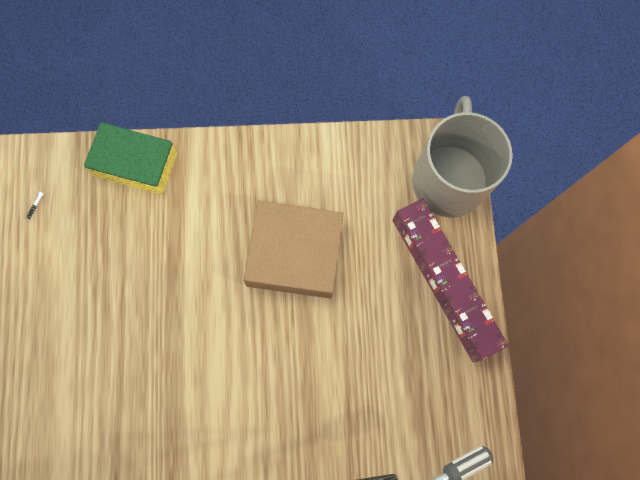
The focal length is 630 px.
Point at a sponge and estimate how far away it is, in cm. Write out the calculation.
Location: (131, 158)
Edges: (90, 147), (171, 169)
Apparent size = sqrt((171 - 90)^2 + (169 - 147)^2) = 84 px
Physical size: about 9.4 cm
Distance from the camera = focal length * physical size / apparent size = 630 * 9.4 / 84 = 70.5 cm
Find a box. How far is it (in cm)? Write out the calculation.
Location: (294, 249)
Edges: (250, 243), (337, 255)
Apparent size = sqrt((337 - 250)^2 + (255 - 243)^2) = 88 px
Physical size: about 9.7 cm
Distance from the camera = focal length * physical size / apparent size = 630 * 9.7 / 88 = 69.4 cm
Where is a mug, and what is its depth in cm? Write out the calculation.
Location: (461, 162)
Edges: (425, 200), (496, 123)
Apparent size = sqrt((496 - 425)^2 + (200 - 123)^2) = 105 px
Physical size: about 11.5 cm
Distance from the camera = focal length * physical size / apparent size = 630 * 11.5 / 105 = 69.0 cm
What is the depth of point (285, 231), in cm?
69.7
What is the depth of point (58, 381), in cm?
69.2
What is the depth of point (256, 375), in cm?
69.9
